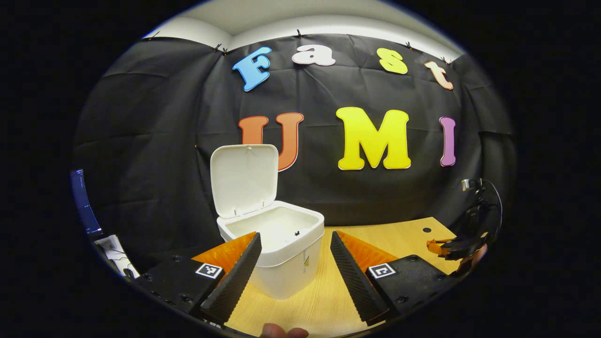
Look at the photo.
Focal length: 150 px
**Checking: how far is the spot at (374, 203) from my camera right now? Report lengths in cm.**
Its depth is about 61.8 cm.

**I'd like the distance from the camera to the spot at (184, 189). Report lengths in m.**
The spot at (184, 189) sits about 0.607 m away.

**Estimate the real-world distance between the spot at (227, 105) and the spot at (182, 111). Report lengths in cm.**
They're about 26.2 cm apart.

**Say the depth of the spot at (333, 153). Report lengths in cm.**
Approximately 60.0 cm.

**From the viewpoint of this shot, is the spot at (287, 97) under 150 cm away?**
Yes.

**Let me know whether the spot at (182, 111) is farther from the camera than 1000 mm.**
No.

